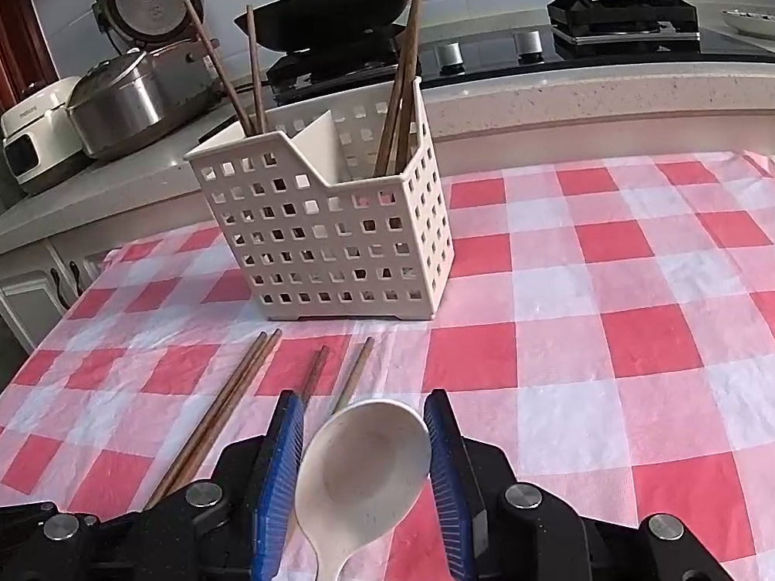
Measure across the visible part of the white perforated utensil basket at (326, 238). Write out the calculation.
Real size ≈ 16.4 cm
Opposite edges: (299, 102), (345, 315)
Size in the image = √((345 - 299)² + (315 - 102)²) = 218 px
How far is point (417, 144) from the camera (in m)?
0.297
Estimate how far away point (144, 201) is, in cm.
60.1
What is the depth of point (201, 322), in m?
0.410
